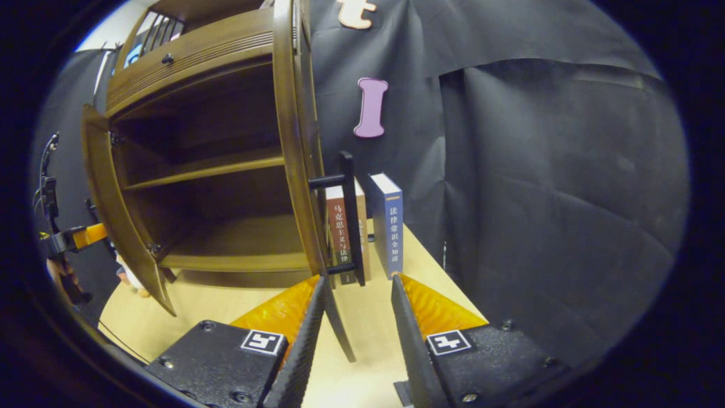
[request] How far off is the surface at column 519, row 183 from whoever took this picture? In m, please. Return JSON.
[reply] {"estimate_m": 0.452}
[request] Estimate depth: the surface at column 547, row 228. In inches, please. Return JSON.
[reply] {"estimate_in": 15.1}
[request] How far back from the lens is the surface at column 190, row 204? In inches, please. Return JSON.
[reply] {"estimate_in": 23.9}
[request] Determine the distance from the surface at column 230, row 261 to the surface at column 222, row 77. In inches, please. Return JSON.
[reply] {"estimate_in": 16.3}
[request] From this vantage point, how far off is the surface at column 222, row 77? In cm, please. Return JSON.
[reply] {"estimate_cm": 26.5}
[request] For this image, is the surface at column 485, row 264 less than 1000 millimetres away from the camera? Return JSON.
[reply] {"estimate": true}
